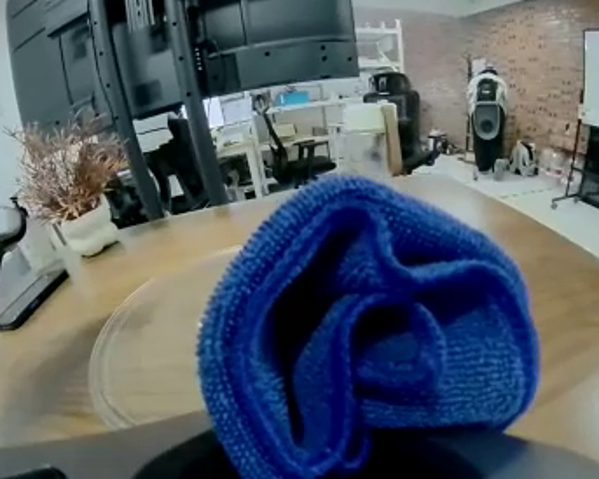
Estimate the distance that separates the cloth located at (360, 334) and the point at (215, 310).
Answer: It comes to 0.041 meters.
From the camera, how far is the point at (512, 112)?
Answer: It's roughly 2.744 meters from the lens.
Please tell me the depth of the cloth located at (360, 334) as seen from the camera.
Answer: Approximately 0.071 meters.
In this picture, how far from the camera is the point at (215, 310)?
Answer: Looks like 0.062 meters.
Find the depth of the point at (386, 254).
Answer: Approximately 0.066 meters.
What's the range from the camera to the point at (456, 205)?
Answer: I'd say 0.378 meters.
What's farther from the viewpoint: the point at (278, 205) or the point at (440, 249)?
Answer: The point at (278, 205) sits farther back.
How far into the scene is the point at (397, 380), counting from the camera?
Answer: The point at (397, 380) sits about 0.065 meters away.
